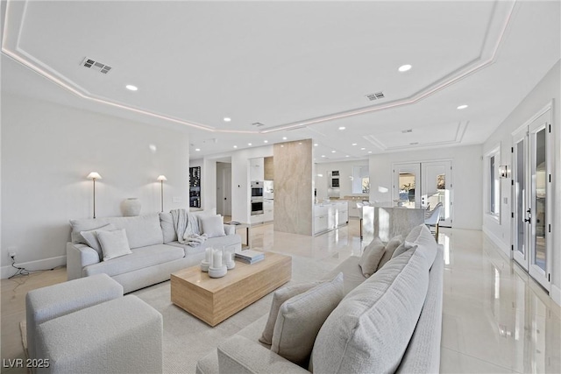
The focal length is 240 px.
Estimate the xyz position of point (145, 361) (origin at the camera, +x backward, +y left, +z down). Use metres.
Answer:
(-1.56, 0.88, 1.14)

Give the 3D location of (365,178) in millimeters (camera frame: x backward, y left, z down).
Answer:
(-10672, -3773, -391)

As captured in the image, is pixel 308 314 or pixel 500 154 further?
pixel 500 154

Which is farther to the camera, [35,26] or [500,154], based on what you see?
[500,154]

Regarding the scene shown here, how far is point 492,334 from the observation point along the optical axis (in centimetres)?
216

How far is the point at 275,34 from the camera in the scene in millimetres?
2221

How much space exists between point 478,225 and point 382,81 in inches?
266

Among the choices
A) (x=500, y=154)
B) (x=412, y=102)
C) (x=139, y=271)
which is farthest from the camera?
(x=500, y=154)

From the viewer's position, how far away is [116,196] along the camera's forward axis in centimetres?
466

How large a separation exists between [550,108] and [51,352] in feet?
16.9

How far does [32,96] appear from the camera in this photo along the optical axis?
3654 millimetres

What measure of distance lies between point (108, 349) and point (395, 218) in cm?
485

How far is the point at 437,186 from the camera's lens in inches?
316

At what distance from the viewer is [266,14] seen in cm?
197

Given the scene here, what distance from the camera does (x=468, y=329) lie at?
2.23m

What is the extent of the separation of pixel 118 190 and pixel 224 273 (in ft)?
11.3

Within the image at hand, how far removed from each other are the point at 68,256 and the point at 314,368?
3702 millimetres

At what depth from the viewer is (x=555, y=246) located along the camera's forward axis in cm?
284

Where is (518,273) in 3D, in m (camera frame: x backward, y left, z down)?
(-3.63, -3.61, 1.32)

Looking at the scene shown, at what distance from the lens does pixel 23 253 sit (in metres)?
3.70

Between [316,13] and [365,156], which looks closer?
[316,13]

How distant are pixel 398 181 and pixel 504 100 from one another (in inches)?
204

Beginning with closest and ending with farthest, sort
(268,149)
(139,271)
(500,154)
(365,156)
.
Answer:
(139,271), (500,154), (268,149), (365,156)
